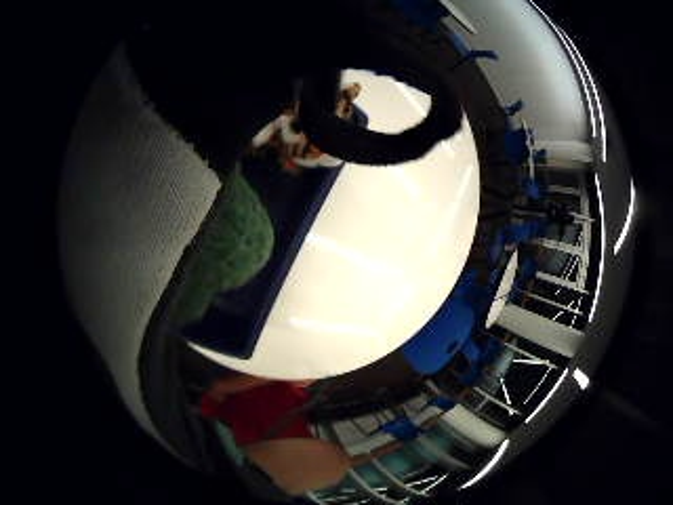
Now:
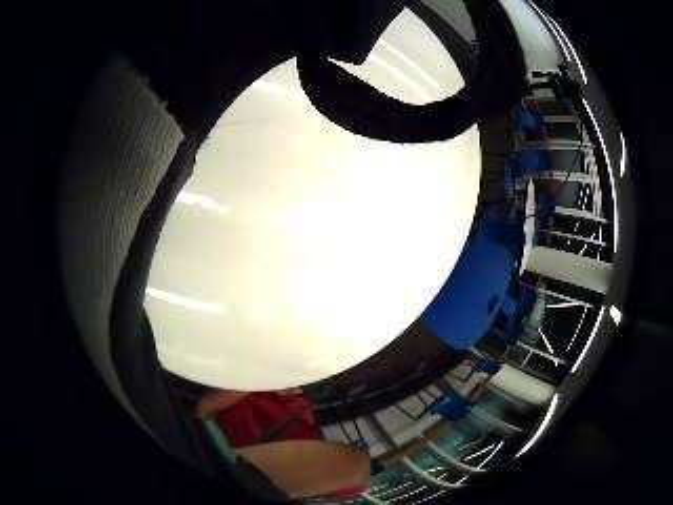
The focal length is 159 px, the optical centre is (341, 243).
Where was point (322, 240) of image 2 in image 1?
[367, 309]
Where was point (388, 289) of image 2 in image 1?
[386, 332]
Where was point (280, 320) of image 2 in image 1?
[335, 343]
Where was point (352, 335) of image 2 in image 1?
[362, 353]
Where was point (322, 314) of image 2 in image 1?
[354, 341]
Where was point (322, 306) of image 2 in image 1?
[356, 337]
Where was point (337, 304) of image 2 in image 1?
[362, 337]
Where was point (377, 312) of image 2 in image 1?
[378, 343]
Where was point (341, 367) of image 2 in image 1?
[348, 372]
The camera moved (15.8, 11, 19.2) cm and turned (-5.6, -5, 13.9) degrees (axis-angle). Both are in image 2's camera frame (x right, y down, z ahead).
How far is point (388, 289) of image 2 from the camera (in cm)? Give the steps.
Same point in image 1: (386, 332)
Lens distortion: too large to triangulate
Estimated depth ≈ 25.6 cm
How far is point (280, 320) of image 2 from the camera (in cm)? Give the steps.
Same point in image 1: (335, 343)
Lens distortion: too large to triangulate
Estimated depth ≈ 19.4 cm
